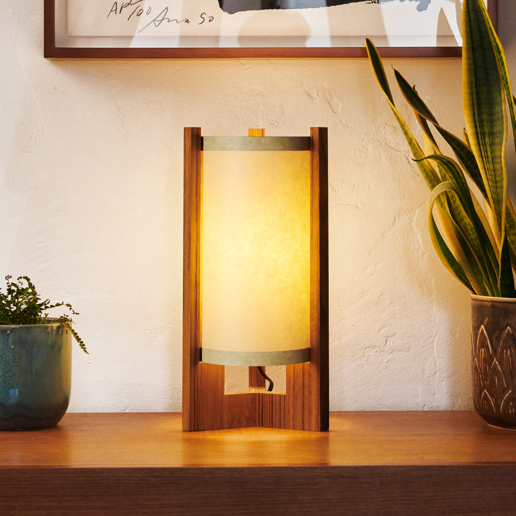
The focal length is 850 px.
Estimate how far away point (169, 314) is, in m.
1.197
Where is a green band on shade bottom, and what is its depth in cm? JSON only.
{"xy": [254, 358], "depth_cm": 104.4}
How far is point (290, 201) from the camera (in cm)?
105.8
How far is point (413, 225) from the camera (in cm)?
119.9
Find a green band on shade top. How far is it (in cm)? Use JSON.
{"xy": [256, 143], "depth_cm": 105.0}
